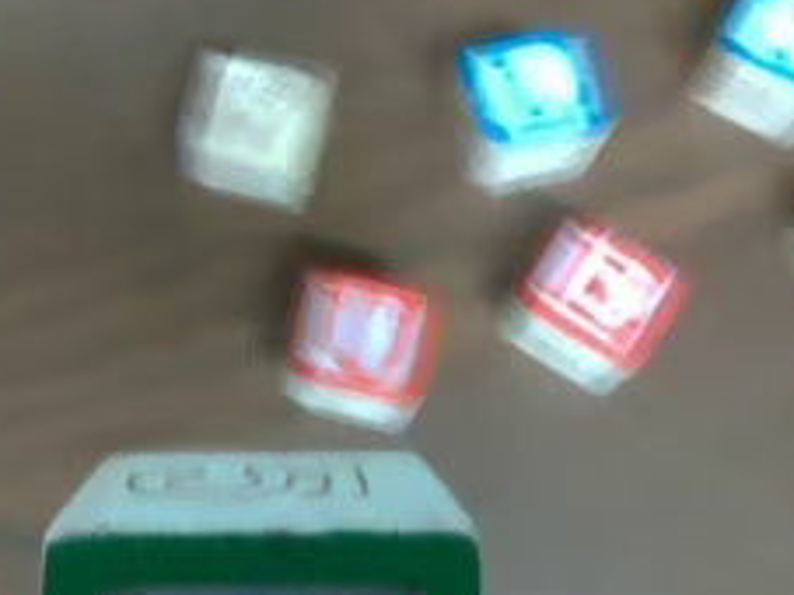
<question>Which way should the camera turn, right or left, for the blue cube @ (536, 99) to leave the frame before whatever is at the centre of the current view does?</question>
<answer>left</answer>
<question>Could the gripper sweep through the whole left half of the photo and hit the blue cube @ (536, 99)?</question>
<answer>no</answer>
